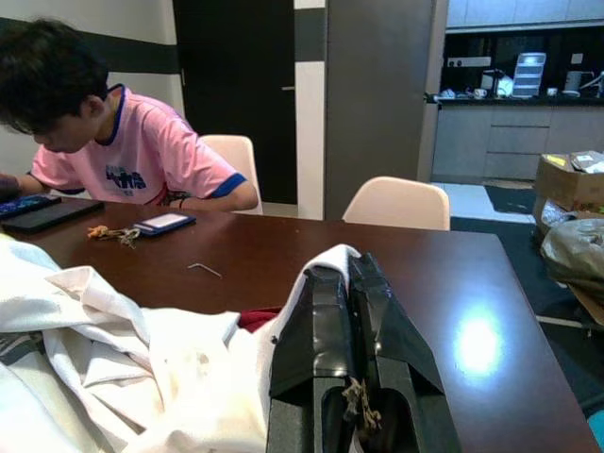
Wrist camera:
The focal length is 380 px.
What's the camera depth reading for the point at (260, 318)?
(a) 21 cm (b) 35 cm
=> b
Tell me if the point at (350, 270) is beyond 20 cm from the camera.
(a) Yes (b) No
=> b
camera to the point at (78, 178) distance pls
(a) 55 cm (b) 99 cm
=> b
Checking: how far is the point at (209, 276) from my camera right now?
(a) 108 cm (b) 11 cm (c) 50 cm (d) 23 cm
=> c
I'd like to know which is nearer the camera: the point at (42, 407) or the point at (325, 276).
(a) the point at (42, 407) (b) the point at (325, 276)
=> b
